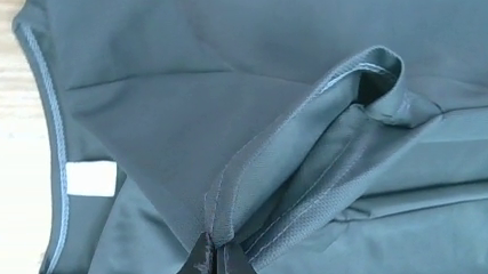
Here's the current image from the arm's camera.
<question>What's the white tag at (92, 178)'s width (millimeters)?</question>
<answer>31 mm</answer>
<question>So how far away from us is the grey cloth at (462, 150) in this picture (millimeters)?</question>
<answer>315 mm</answer>
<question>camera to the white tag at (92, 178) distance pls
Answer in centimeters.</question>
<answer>29.2 cm</answer>
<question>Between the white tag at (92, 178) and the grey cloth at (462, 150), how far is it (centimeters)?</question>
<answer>25.6 cm</answer>
